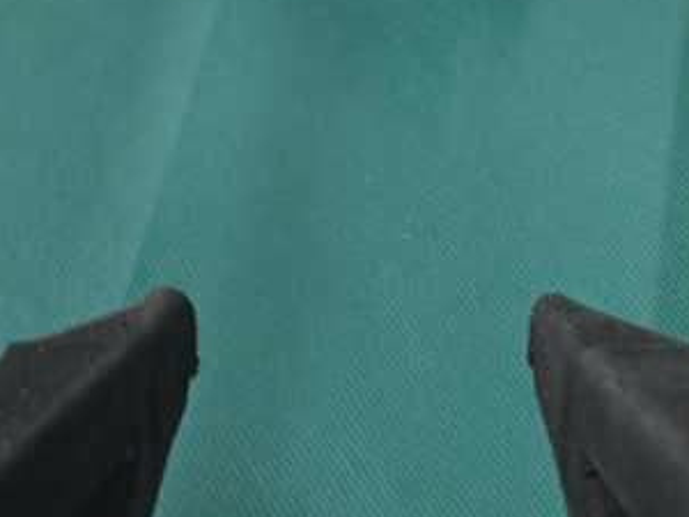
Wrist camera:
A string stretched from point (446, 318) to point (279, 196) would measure 4.6 centimeters.
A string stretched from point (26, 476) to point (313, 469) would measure 19.6 centimeters.
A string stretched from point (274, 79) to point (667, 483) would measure 24.5 centimeters.
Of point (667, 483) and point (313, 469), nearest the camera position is point (667, 483).
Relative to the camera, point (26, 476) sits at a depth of 9.7 centimeters.
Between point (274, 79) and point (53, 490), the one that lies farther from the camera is point (274, 79).
